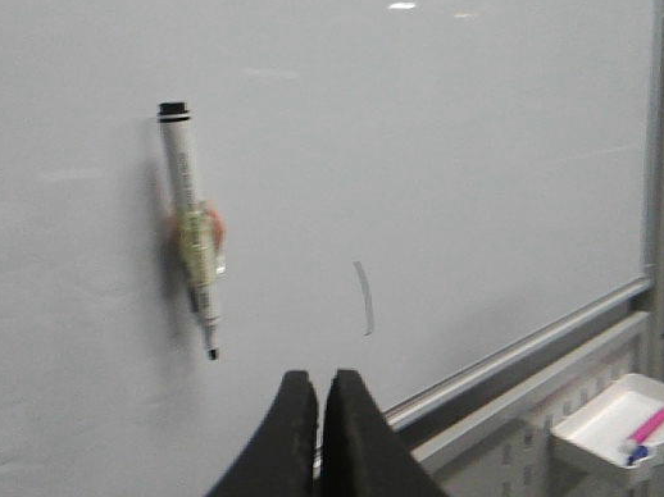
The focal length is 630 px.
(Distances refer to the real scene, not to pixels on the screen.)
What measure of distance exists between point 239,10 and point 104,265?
152 millimetres

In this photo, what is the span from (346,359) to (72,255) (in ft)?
0.67

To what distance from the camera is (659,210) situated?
75.5 cm

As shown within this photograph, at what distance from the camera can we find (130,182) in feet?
1.02

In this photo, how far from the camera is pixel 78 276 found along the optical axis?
0.987 ft

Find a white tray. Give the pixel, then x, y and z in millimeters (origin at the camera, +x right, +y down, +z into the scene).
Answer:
[624, 424], at (325, 195, 718)

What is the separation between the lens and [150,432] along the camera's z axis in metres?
0.34

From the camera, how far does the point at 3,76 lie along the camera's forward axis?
0.872 feet

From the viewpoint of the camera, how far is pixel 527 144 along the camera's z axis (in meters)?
0.55

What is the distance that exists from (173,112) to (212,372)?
14.8 cm

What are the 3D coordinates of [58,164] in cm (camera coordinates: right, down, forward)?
(-12.4, -3.8, 28.6)

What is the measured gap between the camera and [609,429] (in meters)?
0.71

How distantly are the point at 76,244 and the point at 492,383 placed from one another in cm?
40.9

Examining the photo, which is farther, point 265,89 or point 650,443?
point 650,443

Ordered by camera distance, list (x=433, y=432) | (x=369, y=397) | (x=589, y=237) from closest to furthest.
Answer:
(x=369, y=397) → (x=433, y=432) → (x=589, y=237)

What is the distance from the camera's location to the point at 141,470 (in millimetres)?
342

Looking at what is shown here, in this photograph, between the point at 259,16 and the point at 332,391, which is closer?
the point at 332,391

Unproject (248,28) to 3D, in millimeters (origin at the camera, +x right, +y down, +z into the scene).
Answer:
(-46, -120, 343)
